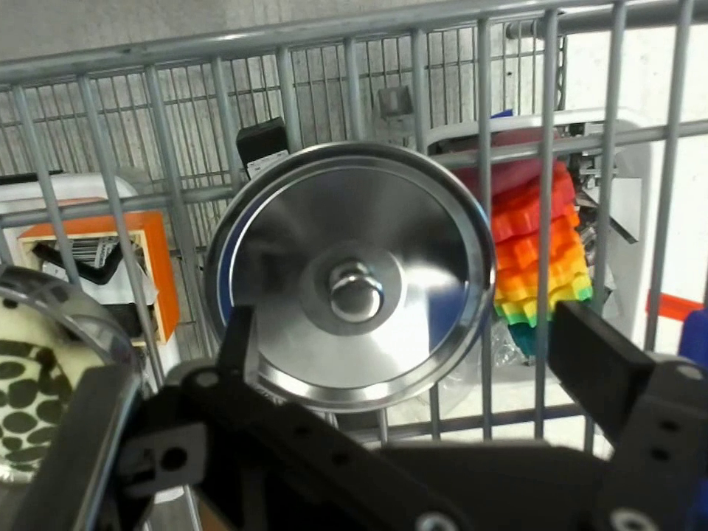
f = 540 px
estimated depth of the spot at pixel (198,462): 11.2 cm
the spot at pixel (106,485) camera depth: 8.4 cm
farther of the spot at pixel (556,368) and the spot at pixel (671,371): the spot at pixel (556,368)
